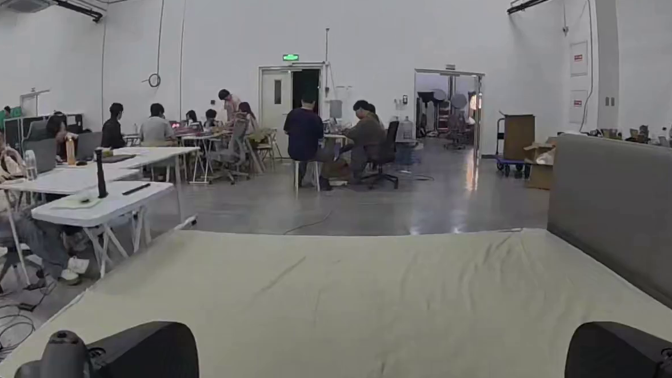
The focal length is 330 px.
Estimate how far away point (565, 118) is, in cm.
754.2
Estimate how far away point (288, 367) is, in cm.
65.3
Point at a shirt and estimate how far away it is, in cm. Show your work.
Position in the image: (303, 125)
Edge pixels: (300, 108), (309, 159)
Span in pixels = √((309 - 300)² + (159 - 108)²) = 52 px
True span ≈ 69.0 cm
Distance from the camera = focal length · true span / span in pixels = 330 · 69.0 / 52 = 437.9 cm
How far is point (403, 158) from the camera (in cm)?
632.2
